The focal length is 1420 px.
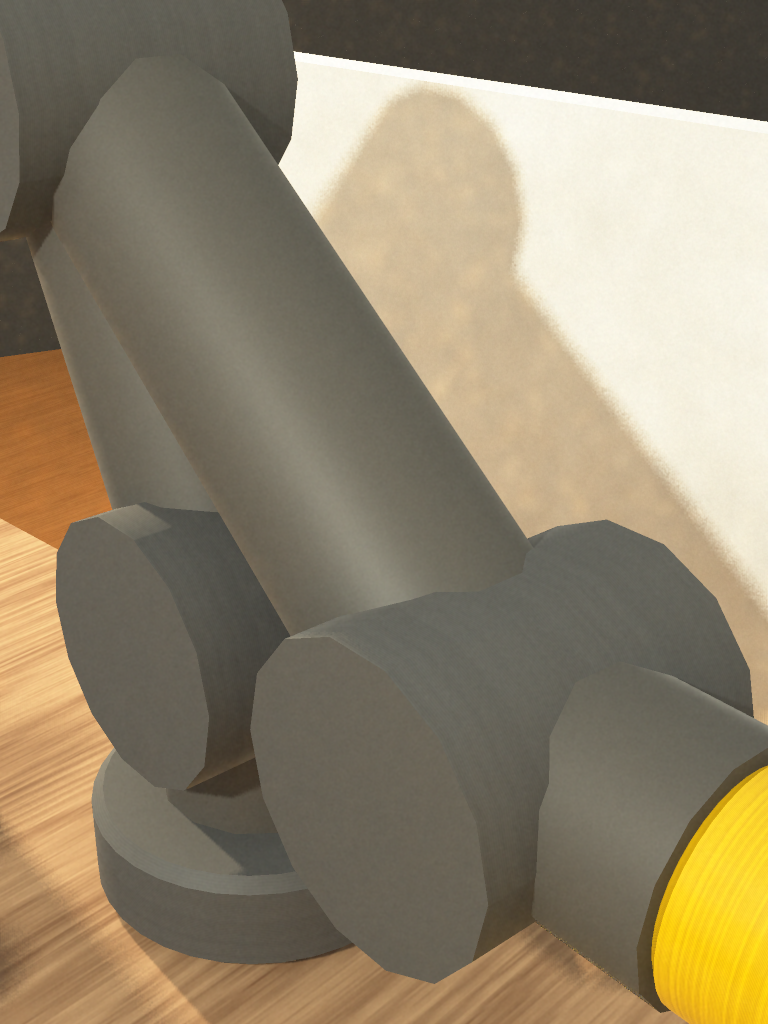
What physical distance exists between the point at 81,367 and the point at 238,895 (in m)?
0.164

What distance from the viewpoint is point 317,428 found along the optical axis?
1.157ft

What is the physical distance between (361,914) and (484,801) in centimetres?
6.3

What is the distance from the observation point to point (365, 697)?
314mm

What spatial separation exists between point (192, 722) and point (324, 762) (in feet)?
0.247

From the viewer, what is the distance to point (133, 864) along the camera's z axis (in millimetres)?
438

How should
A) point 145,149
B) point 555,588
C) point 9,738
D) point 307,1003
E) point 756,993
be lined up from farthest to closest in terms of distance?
1. point 9,738
2. point 307,1003
3. point 145,149
4. point 555,588
5. point 756,993

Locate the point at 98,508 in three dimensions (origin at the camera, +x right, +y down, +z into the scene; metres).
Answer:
(-0.559, -0.007, 2.788)

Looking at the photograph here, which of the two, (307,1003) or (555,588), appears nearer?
(555,588)

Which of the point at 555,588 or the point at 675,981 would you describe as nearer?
the point at 675,981

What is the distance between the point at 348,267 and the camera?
0.674m

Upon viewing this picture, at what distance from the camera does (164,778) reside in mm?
424

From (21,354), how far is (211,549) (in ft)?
10.927

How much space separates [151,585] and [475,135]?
28.8cm

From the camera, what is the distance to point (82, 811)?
1.677 ft

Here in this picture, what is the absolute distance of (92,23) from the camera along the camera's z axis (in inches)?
15.25

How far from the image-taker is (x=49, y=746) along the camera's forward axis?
54.7 cm

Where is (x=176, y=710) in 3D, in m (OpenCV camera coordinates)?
(-0.059, 0.056, 0.405)

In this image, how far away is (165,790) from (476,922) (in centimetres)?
18.4

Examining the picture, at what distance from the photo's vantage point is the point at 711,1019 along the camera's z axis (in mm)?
284

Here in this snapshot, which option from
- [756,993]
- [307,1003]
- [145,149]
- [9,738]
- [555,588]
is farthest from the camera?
[9,738]

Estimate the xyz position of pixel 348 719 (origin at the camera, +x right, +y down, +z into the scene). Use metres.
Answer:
(-0.008, 0.047, 0.322)
